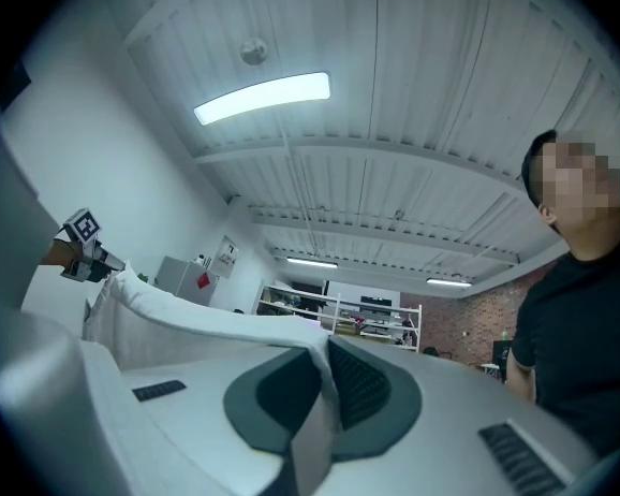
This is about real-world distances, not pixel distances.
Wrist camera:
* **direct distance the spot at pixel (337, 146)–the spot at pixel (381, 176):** 0.67 meters
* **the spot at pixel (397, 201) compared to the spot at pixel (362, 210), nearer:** The spot at pixel (397, 201)
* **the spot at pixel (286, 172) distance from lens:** 1.98 meters
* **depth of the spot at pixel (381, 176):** 1.65 meters
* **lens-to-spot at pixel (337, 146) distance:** 1.31 meters
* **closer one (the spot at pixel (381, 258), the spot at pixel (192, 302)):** The spot at pixel (192, 302)
